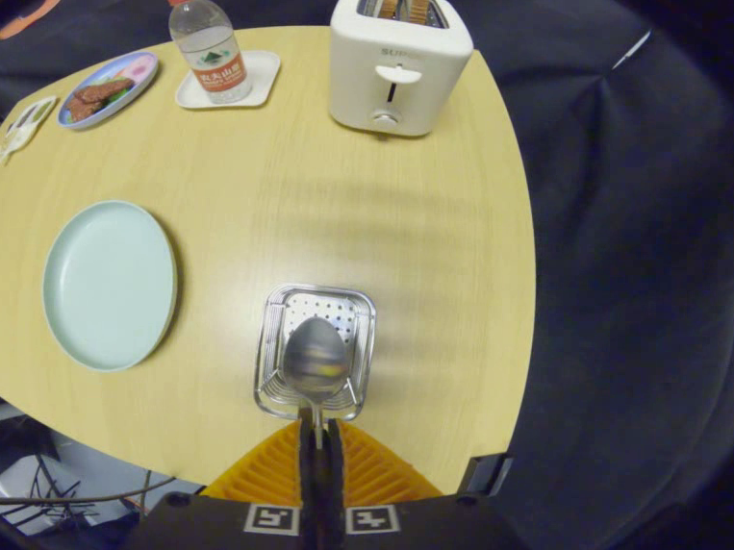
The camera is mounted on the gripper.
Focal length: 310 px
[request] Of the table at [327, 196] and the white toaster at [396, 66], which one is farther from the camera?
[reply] table
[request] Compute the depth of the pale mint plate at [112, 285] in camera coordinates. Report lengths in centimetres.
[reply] 25.8
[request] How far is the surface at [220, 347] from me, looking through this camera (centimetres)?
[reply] 27.6
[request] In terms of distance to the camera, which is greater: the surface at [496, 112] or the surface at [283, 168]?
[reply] surface at [496, 112]
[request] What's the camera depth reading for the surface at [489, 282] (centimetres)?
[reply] 32.7
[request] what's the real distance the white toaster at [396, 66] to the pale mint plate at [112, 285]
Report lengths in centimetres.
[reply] 38.2
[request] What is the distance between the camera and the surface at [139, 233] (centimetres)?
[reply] 26.7
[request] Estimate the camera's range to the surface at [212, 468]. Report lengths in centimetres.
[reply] 25.1
